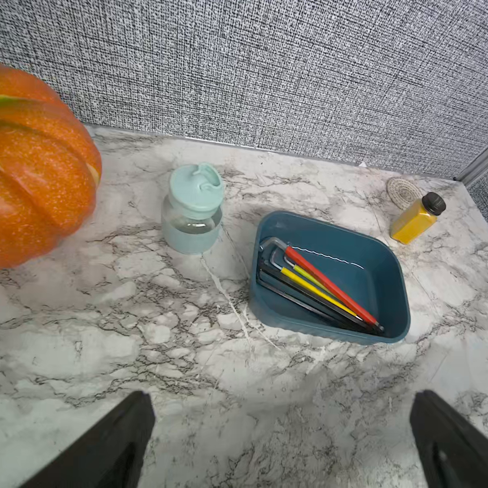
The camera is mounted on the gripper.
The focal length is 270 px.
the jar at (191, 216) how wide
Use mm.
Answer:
Approximately 73 mm
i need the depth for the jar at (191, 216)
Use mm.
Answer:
Approximately 330 mm
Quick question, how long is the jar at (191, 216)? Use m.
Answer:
Approximately 0.114 m
